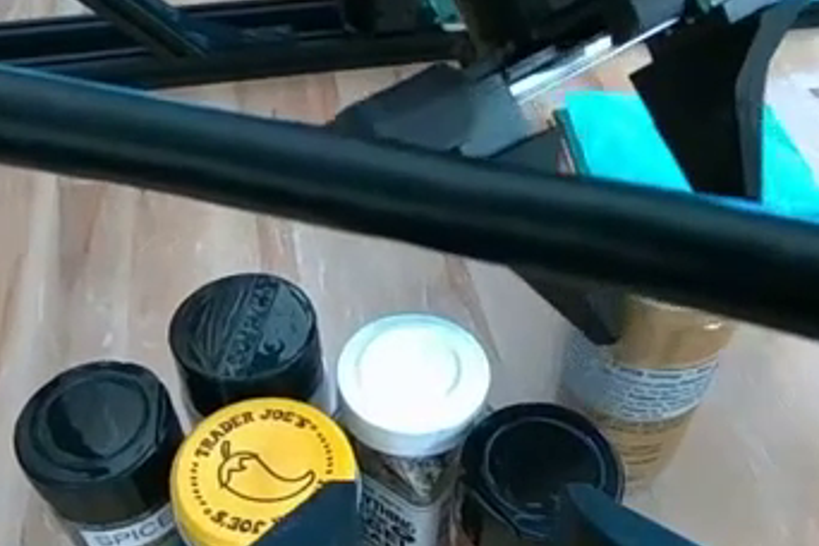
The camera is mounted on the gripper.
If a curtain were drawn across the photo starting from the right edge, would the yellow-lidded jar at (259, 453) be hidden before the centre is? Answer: No.
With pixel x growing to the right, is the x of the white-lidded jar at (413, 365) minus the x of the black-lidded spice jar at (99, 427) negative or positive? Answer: Positive.
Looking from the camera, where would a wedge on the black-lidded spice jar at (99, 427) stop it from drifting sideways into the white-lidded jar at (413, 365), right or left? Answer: Right.
